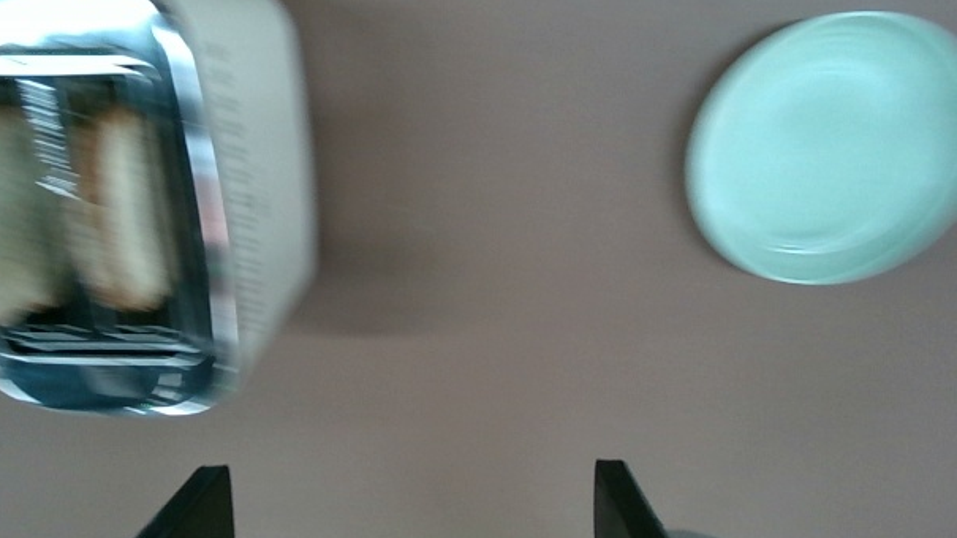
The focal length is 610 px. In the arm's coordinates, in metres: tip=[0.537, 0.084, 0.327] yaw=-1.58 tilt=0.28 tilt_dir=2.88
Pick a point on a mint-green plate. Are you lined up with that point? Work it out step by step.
Mint-green plate: at (821, 152)
Going straight down, the gripper lands at: (473, 172)
Offset right in the image ~ 0.263 m
Offset up in the image ~ 0.016 m
Image right, in the arm's axes = (cos(yaw), sin(yaw)) = (cos(-1.58), sin(-1.58)) = (-0.009, -1.000)
Image up, in the arm's axes = (-sin(yaw), cos(yaw)) = (1.000, -0.009)
Move = offset right * image right + offset up * image up = 0.263 * (-0.009, -1.000) + 0.016 * (1.000, -0.009) = (0.014, -0.263) m
Target = tip + move = (0.537, 0.084) + (0.014, -0.263) = (0.551, -0.179) m
Length of the move = sqrt(0.014**2 + (-0.263)**2) = 0.263 m
Lined up (within 0.02 m)? 0.263 >= 0.02, so no
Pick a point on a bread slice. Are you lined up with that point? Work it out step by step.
Bread slice: at (5, 261)
Going straight down, the gripper lands at: (473, 172)
Offset right in the image ~ -0.232 m
Offset up in the image ~ 0.002 m
Image right, in the arm's axes = (cos(yaw), sin(yaw)) = (cos(-1.58), sin(-1.58)) = (-0.009, -1.000)
Image up, in the arm's axes = (-sin(yaw), cos(yaw)) = (1.000, -0.009)
Move = offset right * image right + offset up * image up = -0.232 * (-0.009, -1.000) + 0.002 * (1.000, -0.009) = (0.004, 0.232) m
Target = tip + move = (0.537, 0.084) + (0.004, 0.232) = (0.541, 0.316) m
Length of the move = sqrt(0.004**2 + 0.232**2) = 0.232 m
Lined up (within 0.02 m)? 0.232 >= 0.02, so no
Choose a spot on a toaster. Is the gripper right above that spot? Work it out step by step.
Toaster: at (143, 84)
Going straight down, the gripper lands at: (473, 172)
Offset right in the image ~ -0.149 m
Offset up in the image ~ 0.089 m
Image right, in the arm's axes = (cos(yaw), sin(yaw)) = (cos(-1.58), sin(-1.58)) = (-0.009, -1.000)
Image up, in the arm's axes = (-sin(yaw), cos(yaw)) = (1.000, -0.009)
Move = offset right * image right + offset up * image up = -0.149 * (-0.009, -1.000) + 0.089 * (1.000, -0.009) = (0.090, 0.148) m
Target = tip + move = (0.537, 0.084) + (0.090, 0.148) = (0.627, 0.232) m
Length of the move = sqrt(0.090**2 + 0.148**2) = 0.173 m
Lined up (within 0.02 m)? 0.173 >= 0.02, so no
